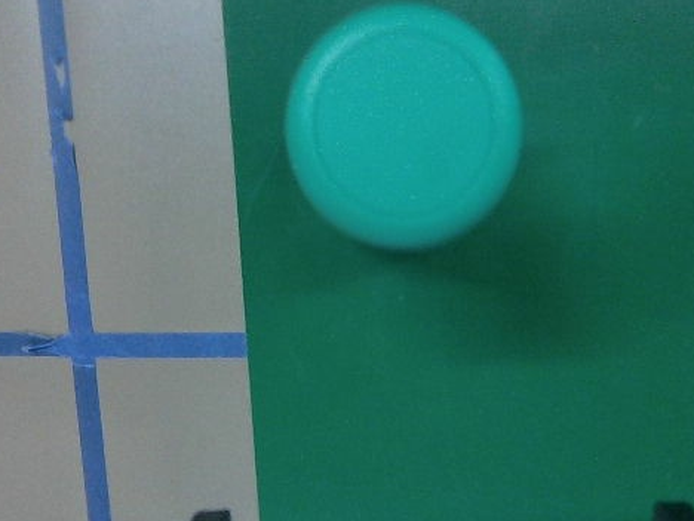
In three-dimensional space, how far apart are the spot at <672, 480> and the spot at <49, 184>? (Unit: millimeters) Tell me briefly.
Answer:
As the crow flies, the spot at <672, 480> to the spot at <49, 184> is 241 mm.
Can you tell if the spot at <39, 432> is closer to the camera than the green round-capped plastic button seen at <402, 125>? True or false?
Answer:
false
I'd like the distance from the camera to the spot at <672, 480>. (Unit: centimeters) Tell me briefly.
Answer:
Relative to the camera, the spot at <672, 480> sits at a depth of 17.7 cm.
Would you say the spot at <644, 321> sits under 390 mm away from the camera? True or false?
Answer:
true
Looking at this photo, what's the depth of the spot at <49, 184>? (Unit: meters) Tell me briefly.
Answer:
The distance from the camera to the spot at <49, 184> is 0.276 m.
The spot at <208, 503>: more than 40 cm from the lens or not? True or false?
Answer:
false
